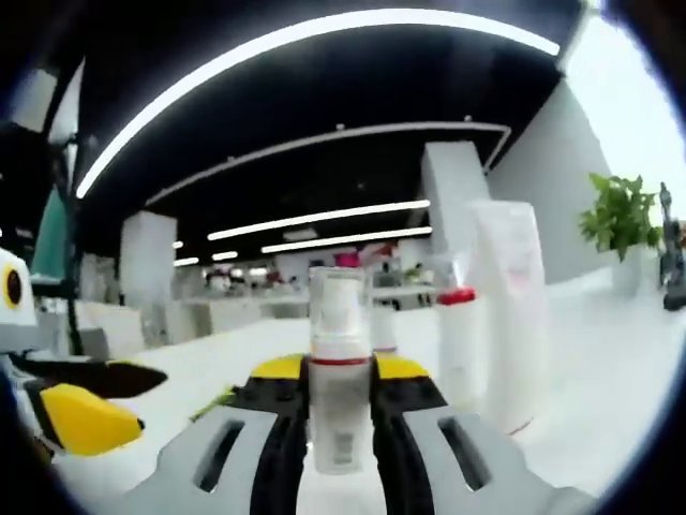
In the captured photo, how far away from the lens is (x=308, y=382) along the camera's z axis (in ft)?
0.30

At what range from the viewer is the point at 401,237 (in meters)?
4.97

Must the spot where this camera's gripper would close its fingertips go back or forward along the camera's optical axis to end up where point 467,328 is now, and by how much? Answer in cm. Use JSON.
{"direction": "forward", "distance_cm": 5.4}

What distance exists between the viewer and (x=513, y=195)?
2.51 metres

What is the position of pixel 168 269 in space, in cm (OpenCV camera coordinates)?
(-327.3, 26.4, 342.9)

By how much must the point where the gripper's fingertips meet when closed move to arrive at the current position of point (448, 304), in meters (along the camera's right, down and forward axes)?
(0.089, -0.010, 0.065)

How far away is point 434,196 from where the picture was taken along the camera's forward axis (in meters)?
2.63

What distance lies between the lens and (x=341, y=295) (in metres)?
0.10

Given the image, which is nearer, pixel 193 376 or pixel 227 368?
pixel 193 376

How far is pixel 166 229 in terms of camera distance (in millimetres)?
3576

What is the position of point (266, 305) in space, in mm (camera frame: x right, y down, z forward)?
(-910, 602, 2637)

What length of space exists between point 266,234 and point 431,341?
475.1cm

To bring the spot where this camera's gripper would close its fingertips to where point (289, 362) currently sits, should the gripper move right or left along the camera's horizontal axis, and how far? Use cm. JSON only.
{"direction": "left", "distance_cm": 3.5}

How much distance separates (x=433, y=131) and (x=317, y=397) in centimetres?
310.4

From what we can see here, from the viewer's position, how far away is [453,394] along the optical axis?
0.18 metres

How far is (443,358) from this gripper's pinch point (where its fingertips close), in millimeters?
121

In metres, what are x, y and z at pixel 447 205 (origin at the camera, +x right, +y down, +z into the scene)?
(1.256, -0.595, 2.432)

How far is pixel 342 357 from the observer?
0.09 m

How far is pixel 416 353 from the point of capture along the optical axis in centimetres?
38.7

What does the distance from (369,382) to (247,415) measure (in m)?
0.06

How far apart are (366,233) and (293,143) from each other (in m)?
2.86

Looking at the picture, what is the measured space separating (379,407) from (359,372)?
2.5cm

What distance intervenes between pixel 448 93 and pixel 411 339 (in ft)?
8.54

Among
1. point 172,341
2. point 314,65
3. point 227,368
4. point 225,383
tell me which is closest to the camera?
point 225,383

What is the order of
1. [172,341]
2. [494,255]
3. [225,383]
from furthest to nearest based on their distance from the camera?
[172,341], [225,383], [494,255]

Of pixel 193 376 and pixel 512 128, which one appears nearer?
pixel 193 376

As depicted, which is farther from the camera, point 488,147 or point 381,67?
point 488,147
